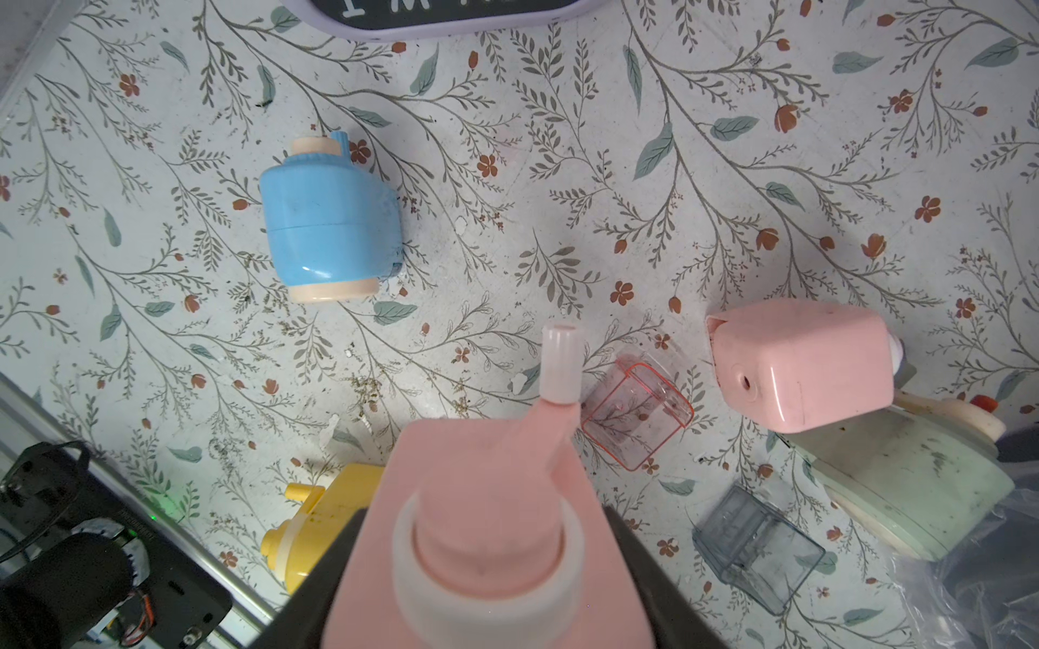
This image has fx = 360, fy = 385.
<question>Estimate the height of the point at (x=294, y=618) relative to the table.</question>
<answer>Roughly 21.4 centimetres.</answer>
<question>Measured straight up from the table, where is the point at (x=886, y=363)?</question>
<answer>Roughly 7.8 centimetres.</answer>
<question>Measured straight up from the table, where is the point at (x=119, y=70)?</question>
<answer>Roughly 0.0 centimetres.</answer>
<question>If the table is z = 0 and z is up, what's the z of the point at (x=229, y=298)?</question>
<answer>Roughly 0.0 centimetres.</answer>
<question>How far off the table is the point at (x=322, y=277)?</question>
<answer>Roughly 8.1 centimetres.</answer>
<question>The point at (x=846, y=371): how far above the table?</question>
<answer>Roughly 7.9 centimetres.</answer>
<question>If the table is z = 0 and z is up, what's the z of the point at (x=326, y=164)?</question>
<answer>Roughly 7.9 centimetres.</answer>
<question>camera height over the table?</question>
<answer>Roughly 26.5 centimetres.</answer>
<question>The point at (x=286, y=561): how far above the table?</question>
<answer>Roughly 8.2 centimetres.</answer>
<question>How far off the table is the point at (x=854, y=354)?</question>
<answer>Roughly 7.9 centimetres.</answer>
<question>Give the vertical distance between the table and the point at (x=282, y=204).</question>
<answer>Roughly 8.5 centimetres.</answer>
